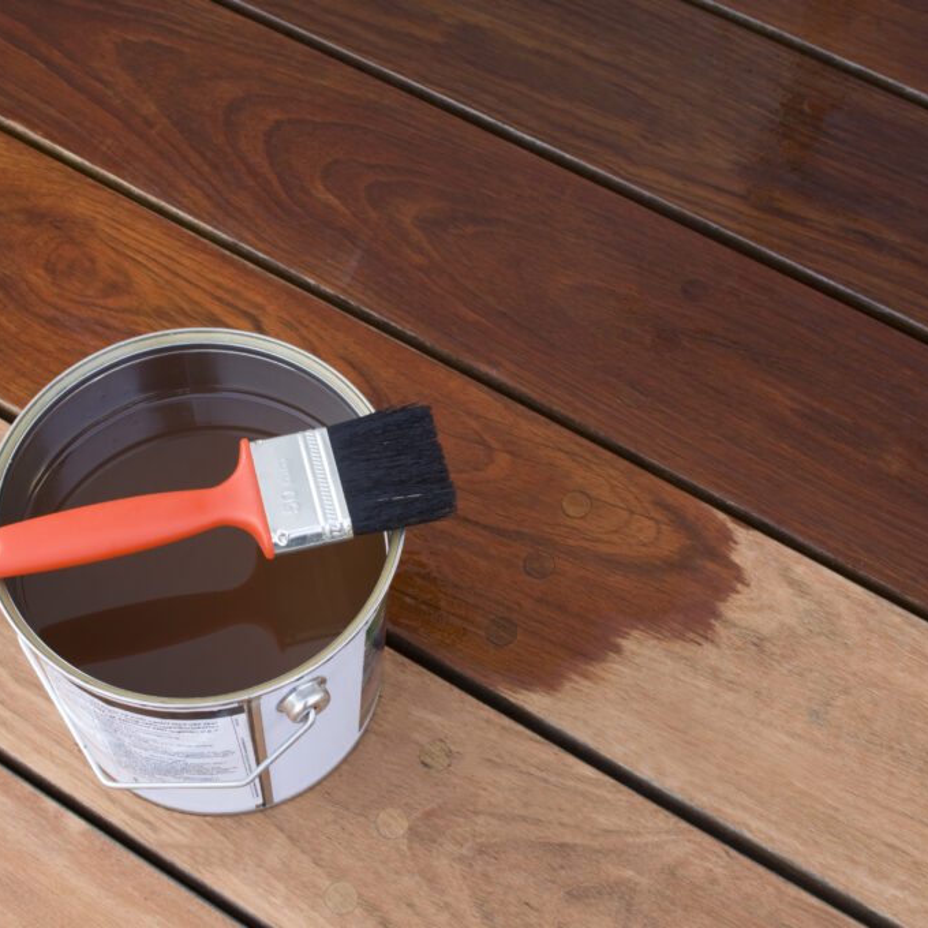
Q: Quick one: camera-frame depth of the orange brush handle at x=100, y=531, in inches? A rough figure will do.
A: 32 in or so.
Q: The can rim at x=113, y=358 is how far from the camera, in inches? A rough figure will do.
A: Somewhere near 33 in.
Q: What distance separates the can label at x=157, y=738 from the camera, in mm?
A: It's roughly 808 mm from the lens.
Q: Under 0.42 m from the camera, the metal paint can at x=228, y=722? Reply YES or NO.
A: NO
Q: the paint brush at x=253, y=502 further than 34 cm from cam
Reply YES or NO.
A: YES
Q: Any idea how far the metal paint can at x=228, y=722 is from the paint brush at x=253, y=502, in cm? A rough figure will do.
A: Roughly 10 cm in a straight line.
